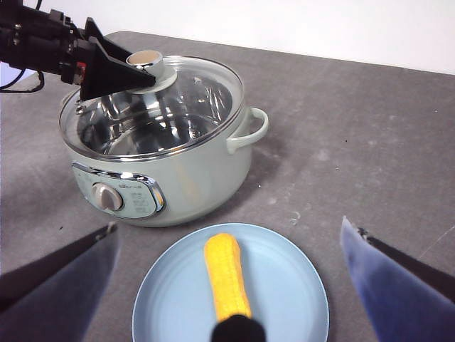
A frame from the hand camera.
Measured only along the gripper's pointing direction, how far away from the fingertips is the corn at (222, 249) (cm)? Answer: 18.5 centimetres
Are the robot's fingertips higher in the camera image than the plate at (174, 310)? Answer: Yes
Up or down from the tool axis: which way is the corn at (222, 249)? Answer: Down
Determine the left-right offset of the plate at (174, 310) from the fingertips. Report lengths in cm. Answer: Left by 1.1 centimetres
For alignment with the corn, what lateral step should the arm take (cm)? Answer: Left by 1.2 centimetres
